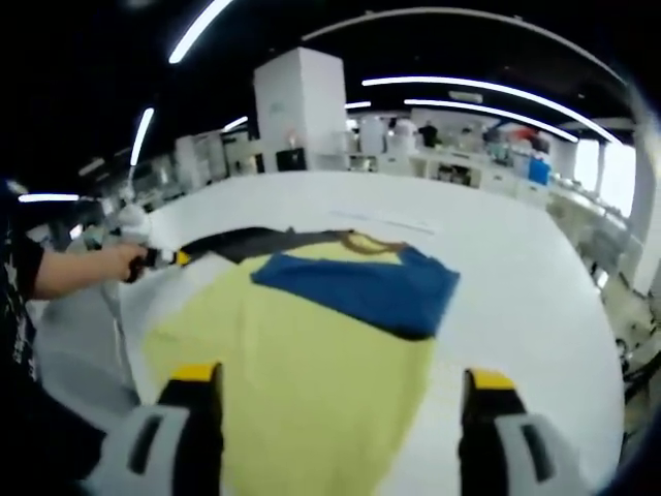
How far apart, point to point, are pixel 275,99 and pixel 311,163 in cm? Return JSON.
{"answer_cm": 130.9}
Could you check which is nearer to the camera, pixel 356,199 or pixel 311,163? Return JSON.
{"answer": "pixel 356,199"}
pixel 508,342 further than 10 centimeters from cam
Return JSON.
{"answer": true}
